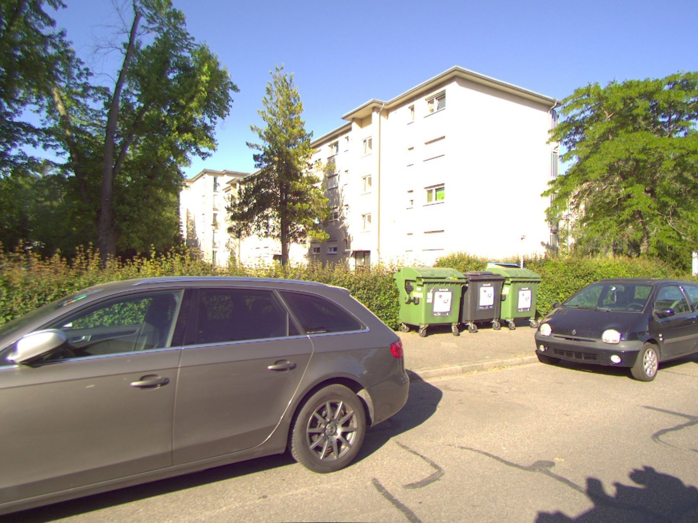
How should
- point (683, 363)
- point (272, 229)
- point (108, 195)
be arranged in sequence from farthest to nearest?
point (272, 229), point (108, 195), point (683, 363)

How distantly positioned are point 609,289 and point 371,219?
22679 millimetres

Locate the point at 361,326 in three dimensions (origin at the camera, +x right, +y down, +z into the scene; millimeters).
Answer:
(98, 513, 3535)

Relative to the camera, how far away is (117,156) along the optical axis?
63.5ft

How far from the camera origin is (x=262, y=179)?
29.0 m

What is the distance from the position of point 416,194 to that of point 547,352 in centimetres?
2052

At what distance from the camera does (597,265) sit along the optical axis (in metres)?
14.2

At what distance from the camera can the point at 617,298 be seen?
6989 millimetres

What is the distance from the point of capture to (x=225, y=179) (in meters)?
56.2

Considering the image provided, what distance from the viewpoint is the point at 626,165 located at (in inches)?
908

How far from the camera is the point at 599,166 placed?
67.1ft

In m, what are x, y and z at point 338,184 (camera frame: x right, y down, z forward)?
(-0.91, -6.07, 35.20)

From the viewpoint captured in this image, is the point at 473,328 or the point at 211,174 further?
the point at 211,174

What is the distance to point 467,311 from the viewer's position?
989 cm

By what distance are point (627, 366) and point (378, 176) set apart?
80.6 feet

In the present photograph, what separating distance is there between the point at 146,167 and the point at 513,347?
56.8ft

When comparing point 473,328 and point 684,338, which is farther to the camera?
point 473,328

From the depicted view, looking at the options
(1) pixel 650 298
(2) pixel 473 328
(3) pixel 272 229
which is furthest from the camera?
(3) pixel 272 229

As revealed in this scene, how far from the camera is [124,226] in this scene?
18.3 m

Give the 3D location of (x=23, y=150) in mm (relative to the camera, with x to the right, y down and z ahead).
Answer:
(-11668, -3842, 14879)

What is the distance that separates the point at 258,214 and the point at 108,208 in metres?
10.4

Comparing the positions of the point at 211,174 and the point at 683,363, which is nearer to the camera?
the point at 683,363

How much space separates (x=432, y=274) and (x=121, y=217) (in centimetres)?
1533
